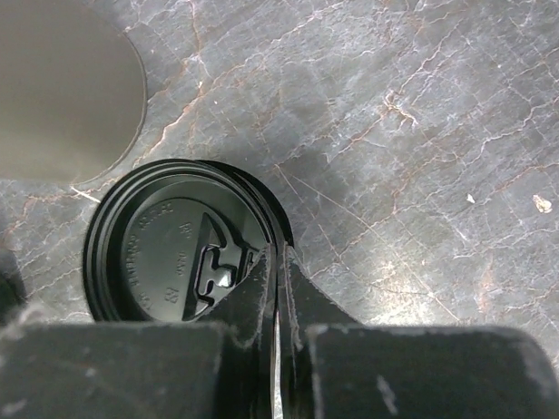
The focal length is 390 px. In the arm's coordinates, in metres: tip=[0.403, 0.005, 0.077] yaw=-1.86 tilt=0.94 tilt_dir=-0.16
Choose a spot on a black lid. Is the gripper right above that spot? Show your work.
Black lid: at (186, 221)
Going straight down, the gripper lands at: (300, 246)
Gap right in the image ≈ -0.045 m
Gap up in the image ≈ 0.013 m
Image right, in the arm's axes = (cos(yaw), sin(yaw)) = (cos(-1.86), sin(-1.86)) = (-0.285, -0.958)
Image up, in the arm's axes = (-sin(yaw), cos(yaw)) = (0.958, -0.285)
Move = gap right × image right + gap up × image up = -0.045 × (-0.285, -0.958) + 0.013 × (0.958, -0.285) = (0.025, 0.039) m
New position = tip + move = (0.403, 0.005) + (0.025, 0.039) = (0.428, 0.044) m
Length of the move = √(0.025² + 0.039²) = 0.046 m
Lined up (within 0.02 m)? 0.046 ≥ 0.02, so no
